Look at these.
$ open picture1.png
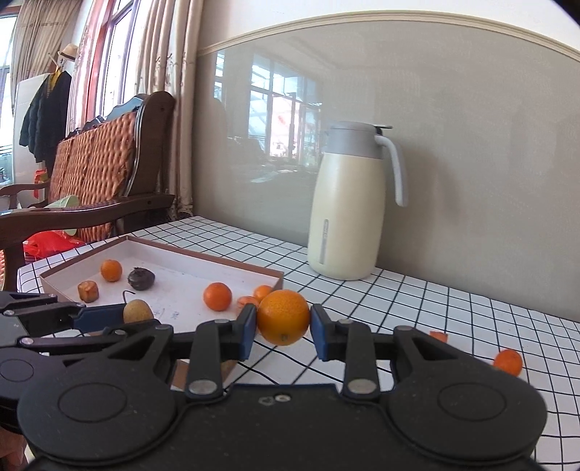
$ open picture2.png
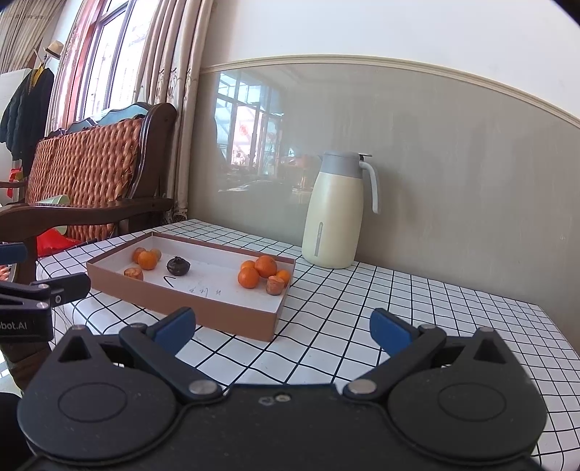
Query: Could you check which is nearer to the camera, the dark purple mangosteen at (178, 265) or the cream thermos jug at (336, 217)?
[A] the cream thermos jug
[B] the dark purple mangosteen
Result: [B] the dark purple mangosteen
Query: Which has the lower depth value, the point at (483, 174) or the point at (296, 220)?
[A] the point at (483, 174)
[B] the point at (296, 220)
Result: [A] the point at (483, 174)
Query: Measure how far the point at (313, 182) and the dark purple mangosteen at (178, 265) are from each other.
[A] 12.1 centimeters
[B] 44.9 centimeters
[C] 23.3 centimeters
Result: [B] 44.9 centimeters
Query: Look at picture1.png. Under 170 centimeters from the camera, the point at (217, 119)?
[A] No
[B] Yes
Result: [B] Yes
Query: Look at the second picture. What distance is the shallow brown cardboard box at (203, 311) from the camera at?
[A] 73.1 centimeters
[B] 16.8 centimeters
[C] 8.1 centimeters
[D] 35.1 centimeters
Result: [D] 35.1 centimeters
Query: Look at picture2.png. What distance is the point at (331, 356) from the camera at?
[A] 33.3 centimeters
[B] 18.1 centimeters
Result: [A] 33.3 centimeters
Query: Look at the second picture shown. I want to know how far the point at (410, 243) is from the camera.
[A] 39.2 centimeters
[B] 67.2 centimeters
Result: [B] 67.2 centimeters
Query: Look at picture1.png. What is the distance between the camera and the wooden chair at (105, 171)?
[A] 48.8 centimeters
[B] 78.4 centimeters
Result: [B] 78.4 centimeters
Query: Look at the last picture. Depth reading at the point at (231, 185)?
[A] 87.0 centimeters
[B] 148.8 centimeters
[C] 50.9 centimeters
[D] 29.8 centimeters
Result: [A] 87.0 centimeters
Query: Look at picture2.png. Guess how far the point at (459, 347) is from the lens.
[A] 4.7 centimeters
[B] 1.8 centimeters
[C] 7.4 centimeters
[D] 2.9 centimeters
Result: [C] 7.4 centimeters
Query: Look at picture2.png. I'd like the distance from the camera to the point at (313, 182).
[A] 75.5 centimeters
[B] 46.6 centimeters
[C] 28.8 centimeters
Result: [A] 75.5 centimeters
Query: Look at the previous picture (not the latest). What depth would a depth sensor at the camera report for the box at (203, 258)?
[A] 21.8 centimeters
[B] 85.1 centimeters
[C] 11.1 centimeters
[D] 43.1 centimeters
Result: [D] 43.1 centimeters
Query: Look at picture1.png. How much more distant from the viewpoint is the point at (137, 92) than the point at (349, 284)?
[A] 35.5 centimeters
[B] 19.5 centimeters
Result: [A] 35.5 centimeters
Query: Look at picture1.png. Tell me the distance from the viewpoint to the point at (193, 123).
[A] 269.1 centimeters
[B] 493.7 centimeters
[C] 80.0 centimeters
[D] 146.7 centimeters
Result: [C] 80.0 centimeters
